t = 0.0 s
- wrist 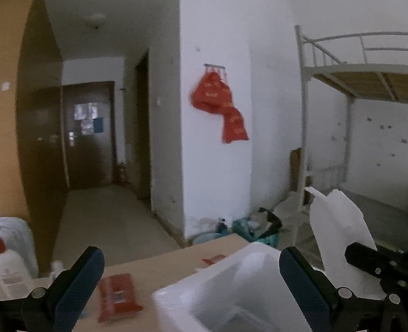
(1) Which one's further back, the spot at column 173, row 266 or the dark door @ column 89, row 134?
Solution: the dark door @ column 89, row 134
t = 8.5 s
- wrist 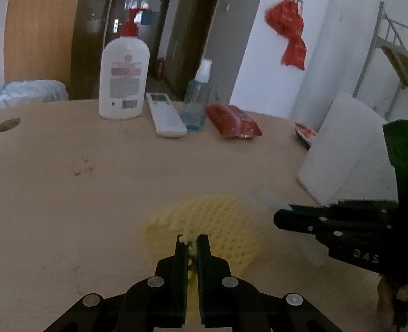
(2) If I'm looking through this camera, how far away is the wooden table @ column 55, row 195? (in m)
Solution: 0.17 m
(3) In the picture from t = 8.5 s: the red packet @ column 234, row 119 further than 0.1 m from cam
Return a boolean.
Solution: true
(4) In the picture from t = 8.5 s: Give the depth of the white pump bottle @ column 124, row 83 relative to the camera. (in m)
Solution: 0.30 m
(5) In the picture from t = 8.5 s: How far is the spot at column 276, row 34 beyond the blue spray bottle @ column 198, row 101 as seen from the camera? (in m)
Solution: 1.03 m
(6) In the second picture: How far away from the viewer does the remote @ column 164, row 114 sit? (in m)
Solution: 0.34 m
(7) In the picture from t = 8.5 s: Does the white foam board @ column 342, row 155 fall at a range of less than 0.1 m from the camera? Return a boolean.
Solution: false
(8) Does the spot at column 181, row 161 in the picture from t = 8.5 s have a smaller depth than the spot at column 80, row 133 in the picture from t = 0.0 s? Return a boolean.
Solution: true
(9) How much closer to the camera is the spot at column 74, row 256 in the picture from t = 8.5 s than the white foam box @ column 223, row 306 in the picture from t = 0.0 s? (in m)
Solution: 0.09 m
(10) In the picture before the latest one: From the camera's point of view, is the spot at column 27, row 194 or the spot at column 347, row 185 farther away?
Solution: the spot at column 347, row 185
